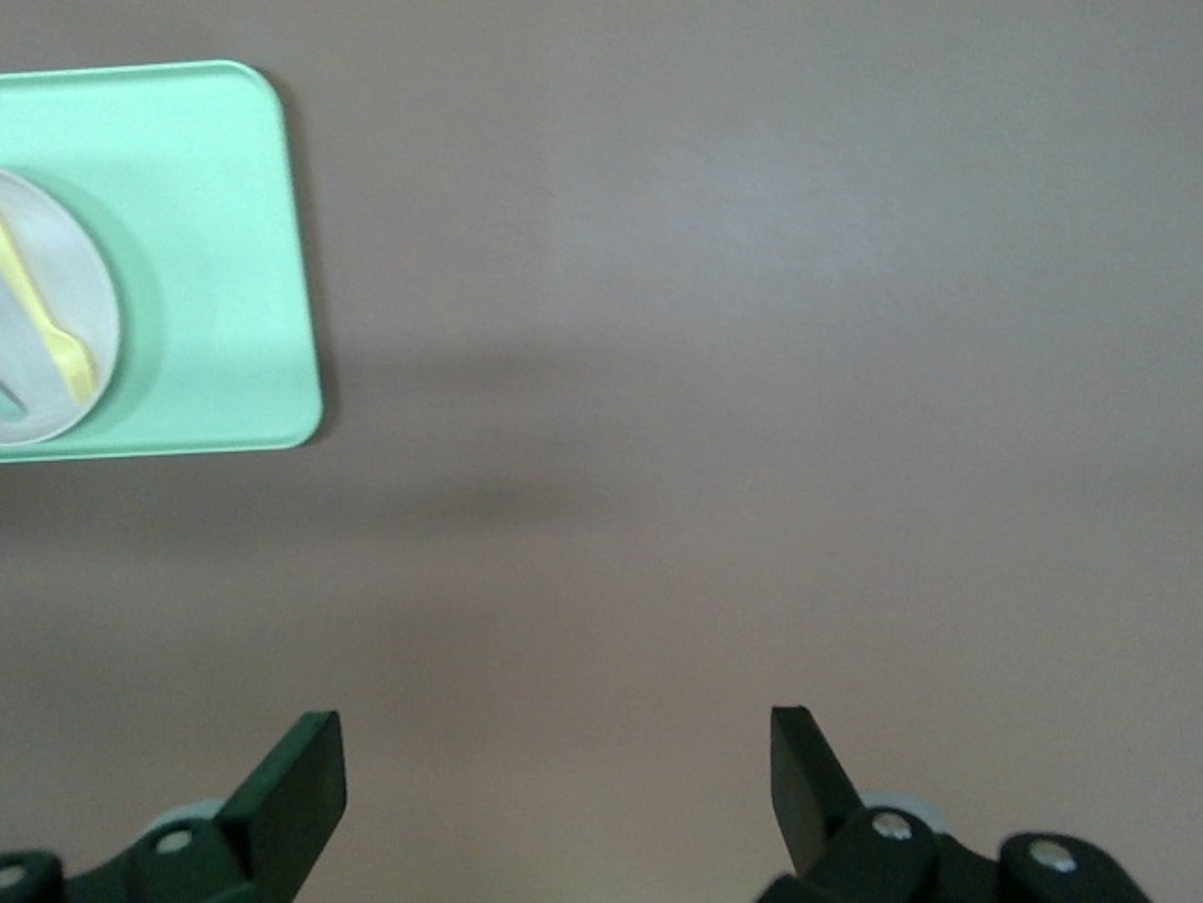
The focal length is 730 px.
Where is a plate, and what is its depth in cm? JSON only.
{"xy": [40, 409], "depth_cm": 54.3}
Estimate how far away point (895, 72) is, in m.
0.478
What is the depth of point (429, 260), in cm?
51.6
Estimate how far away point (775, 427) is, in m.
0.534
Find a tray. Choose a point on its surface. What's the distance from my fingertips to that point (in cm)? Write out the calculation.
Where the fingertips would meet: at (558, 719), depth ≈ 16.4 cm
Tray: at (164, 158), depth ≈ 50.3 cm
Forward = object depth − fingertip depth = 50.3 − 16.4 = 33.9 cm
Right of the fingertips ≈ -29.7 cm
Down from the fingertips ≈ -26.6 cm
Total distance = √(forward² + right² + down²) = √(33.9² + (-29.7)² + (-26.6)²) = 52.3 cm
